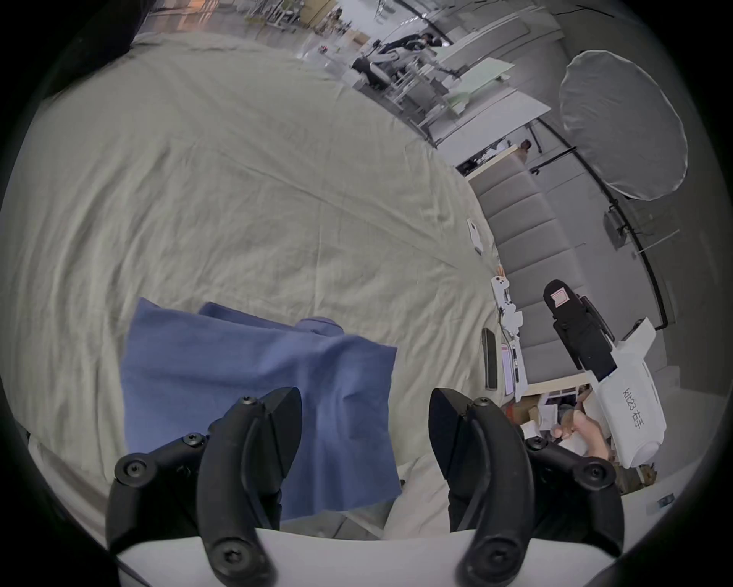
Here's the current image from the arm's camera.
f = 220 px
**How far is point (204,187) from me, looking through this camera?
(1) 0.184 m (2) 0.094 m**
1

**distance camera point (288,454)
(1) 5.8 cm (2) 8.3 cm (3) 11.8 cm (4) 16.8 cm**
2

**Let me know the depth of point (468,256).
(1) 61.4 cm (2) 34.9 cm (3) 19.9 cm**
1

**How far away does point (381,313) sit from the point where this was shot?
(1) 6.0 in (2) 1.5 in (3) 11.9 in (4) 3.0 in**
3

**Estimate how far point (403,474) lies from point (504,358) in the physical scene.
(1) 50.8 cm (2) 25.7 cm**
1

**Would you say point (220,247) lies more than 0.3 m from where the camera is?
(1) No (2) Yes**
1

